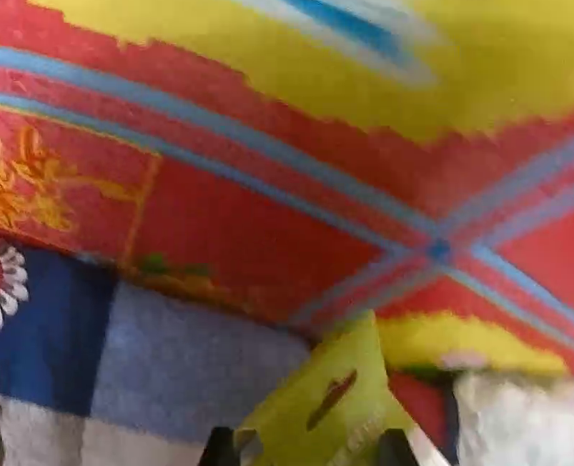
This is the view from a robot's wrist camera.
The picture puts pixel (545, 211) at a depth of 8.4 centimeters.
Pixel (219, 193) appears at a camera distance of 9.9 centimeters.
Pixel (275, 368) appears at a camera distance of 14.6 centimeters.
The distance between the lens and pixel (36, 176) is 9.8 centimeters.
